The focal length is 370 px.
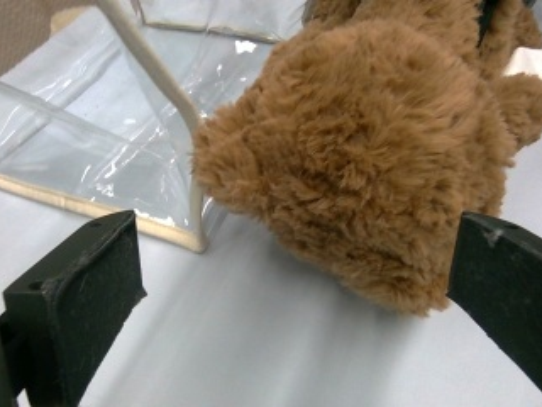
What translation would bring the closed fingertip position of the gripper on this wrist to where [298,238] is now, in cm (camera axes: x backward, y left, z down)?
(-5.3, -0.6, 0.8)

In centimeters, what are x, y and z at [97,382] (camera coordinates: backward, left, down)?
(-19.3, 9.3, 9.5)

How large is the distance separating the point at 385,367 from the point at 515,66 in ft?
0.644

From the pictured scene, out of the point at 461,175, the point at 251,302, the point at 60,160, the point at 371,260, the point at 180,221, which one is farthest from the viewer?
the point at 60,160

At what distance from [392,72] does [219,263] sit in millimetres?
151

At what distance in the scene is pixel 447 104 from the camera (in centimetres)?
13.1

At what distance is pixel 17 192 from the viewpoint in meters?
0.271

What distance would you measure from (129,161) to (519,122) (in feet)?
0.856

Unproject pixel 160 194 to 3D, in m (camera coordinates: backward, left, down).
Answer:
(-0.265, 0.081, -0.007)

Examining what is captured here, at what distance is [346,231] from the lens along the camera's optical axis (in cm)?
14.5

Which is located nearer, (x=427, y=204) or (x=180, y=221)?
(x=427, y=204)

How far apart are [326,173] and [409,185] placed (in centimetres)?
2.9

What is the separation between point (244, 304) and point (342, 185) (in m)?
0.113

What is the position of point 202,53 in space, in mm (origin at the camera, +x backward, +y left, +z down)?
(-364, 68, -149)

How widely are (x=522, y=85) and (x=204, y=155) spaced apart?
0.594 ft

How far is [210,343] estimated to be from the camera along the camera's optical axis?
204 millimetres

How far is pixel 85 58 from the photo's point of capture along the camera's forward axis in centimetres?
37.1

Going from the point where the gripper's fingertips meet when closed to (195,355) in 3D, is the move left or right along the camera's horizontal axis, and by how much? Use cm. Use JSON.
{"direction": "left", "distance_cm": 4.8}

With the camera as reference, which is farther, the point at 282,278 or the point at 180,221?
the point at 180,221

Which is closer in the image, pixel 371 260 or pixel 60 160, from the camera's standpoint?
pixel 371 260

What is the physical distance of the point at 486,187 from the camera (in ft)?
0.484

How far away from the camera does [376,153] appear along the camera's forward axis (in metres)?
0.130

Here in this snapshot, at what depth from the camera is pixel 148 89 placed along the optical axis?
337 mm

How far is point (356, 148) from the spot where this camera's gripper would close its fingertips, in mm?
40

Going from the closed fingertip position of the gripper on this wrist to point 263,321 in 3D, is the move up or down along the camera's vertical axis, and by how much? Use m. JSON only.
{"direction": "down", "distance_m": 0.060}

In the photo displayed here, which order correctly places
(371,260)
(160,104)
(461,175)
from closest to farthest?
(461,175), (371,260), (160,104)

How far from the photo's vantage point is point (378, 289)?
0.171 metres
